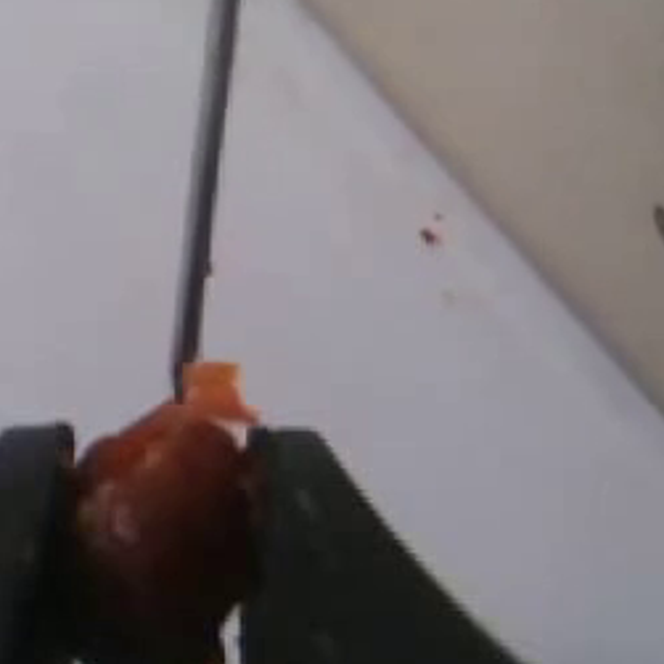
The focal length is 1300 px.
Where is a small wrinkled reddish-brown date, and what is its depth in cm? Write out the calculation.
Position in the image: (157, 533)
Edges: (67, 556), (252, 556)
Size in the image = 252 - 67 = 185 px
Real size ≈ 1.6 cm
Distance = focal length × real size / size in the image = 1300 × 1.6 / 185 = 11.2 cm
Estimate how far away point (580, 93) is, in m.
0.184
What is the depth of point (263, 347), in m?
0.188
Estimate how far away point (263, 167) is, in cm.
18.6
